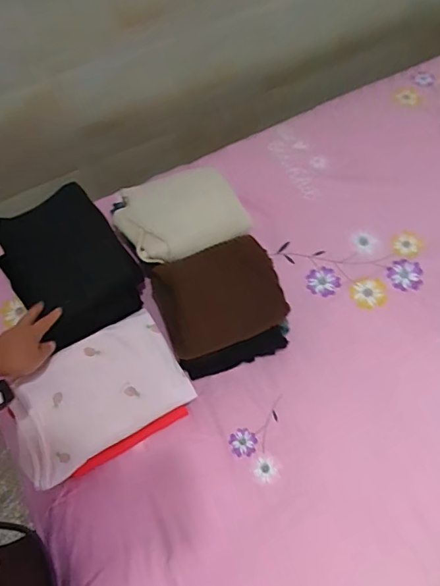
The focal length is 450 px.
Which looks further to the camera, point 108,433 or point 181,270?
point 181,270

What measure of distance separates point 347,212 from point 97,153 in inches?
24.82

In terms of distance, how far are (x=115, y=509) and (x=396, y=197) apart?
76.4cm

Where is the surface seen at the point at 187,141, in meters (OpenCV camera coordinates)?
(-0.096, -0.449, 1.333)

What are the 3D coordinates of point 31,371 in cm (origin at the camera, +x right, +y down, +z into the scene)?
(-26.6, 11.1, 63.6)

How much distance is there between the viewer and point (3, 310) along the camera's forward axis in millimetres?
827

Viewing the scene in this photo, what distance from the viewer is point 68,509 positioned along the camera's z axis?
698 mm

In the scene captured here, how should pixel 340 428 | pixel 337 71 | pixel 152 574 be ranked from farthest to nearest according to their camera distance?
pixel 337 71 → pixel 340 428 → pixel 152 574

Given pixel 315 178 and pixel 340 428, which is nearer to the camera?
pixel 340 428

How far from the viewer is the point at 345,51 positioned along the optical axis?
1.219 meters

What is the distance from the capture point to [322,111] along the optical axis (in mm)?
982

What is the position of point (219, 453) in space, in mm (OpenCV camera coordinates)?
(-2, 262, 736)

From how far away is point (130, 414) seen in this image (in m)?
0.694

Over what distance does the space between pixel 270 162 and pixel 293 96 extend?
47.5 centimetres

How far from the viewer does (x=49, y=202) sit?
76.5 centimetres

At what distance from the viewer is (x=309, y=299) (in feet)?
2.761

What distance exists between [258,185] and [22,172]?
56.4cm

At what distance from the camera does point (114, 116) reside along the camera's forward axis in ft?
3.424

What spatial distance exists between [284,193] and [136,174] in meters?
0.645

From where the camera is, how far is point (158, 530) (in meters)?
0.688

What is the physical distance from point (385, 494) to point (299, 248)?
449mm

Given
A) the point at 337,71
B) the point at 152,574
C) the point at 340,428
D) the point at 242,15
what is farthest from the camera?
the point at 337,71

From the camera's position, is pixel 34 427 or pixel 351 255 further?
pixel 351 255
